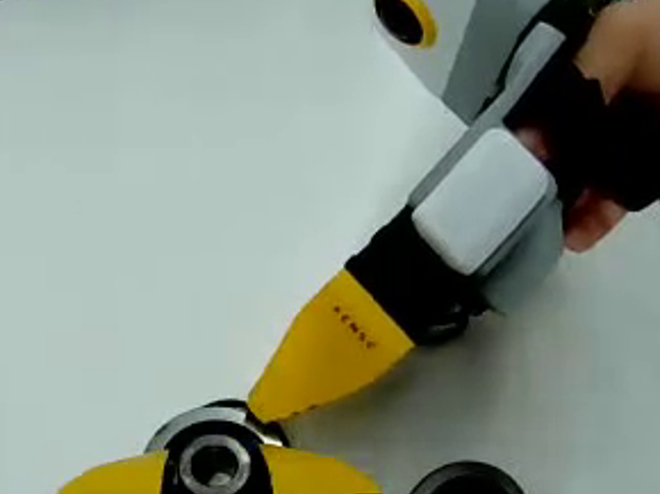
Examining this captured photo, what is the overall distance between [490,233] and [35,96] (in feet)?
1.184

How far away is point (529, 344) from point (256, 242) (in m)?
0.130

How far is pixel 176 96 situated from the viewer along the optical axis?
0.324m

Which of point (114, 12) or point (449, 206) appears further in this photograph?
point (114, 12)

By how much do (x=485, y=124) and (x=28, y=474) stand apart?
0.169m

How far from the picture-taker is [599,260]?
0.236m

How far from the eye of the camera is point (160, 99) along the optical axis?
1.052ft

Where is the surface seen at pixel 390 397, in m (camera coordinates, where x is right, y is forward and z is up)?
(0.023, 0.166, -0.053)

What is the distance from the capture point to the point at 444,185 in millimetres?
110

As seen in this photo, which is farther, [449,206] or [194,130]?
[194,130]

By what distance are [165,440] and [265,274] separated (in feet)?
0.305

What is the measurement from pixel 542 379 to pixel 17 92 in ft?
1.363

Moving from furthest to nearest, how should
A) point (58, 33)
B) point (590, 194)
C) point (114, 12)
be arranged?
1. point (114, 12)
2. point (58, 33)
3. point (590, 194)

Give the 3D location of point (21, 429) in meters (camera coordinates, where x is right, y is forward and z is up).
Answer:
(-0.102, 0.132, -0.065)

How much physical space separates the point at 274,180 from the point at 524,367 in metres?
0.156

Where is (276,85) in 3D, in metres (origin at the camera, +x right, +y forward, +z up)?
(-0.037, 0.348, 0.122)

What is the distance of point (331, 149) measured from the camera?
0.936 feet

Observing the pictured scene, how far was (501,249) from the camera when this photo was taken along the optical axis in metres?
0.108

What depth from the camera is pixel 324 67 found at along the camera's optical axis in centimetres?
38.6

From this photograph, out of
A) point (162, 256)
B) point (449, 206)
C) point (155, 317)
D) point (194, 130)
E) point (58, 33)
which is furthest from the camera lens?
point (58, 33)

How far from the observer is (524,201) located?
105 mm

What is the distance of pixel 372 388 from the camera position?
16.8 centimetres

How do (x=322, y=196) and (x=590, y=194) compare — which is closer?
(x=590, y=194)
